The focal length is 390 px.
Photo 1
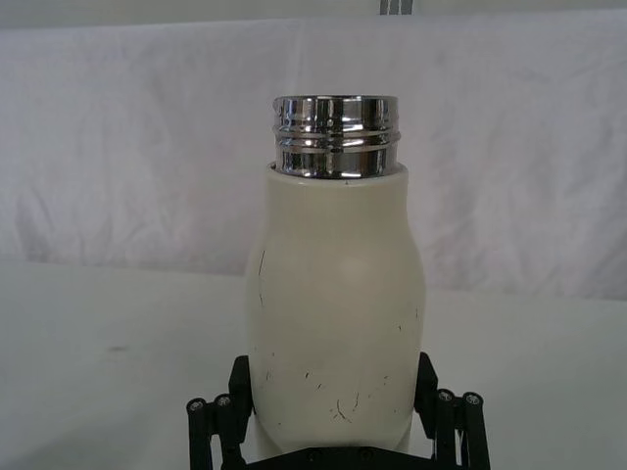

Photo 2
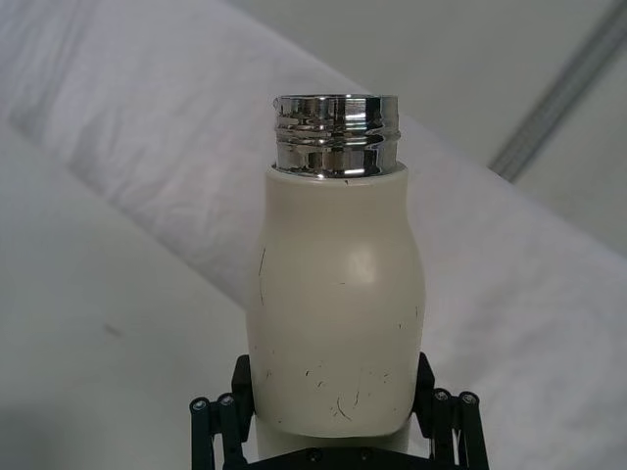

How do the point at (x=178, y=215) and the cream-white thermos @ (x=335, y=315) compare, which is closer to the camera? the cream-white thermos @ (x=335, y=315)
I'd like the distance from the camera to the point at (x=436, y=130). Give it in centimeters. ~67.3 centimeters
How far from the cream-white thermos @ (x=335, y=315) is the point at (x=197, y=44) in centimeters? ~52.2 centimeters
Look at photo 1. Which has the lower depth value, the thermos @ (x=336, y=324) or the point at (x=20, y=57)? the thermos @ (x=336, y=324)
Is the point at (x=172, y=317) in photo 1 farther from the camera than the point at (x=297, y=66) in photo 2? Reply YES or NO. NO
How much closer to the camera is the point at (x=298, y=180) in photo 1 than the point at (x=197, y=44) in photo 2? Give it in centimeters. 40.5 centimeters
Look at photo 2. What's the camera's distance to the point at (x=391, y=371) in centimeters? ~13.8 centimeters
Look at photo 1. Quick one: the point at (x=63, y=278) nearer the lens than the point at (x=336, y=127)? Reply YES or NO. NO
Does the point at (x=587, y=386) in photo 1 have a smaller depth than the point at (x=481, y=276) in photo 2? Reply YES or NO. YES
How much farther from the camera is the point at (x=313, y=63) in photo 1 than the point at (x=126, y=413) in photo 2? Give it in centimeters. 16.1 centimeters
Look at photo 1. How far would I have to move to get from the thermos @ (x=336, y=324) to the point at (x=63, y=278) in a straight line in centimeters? ~50.6 centimeters
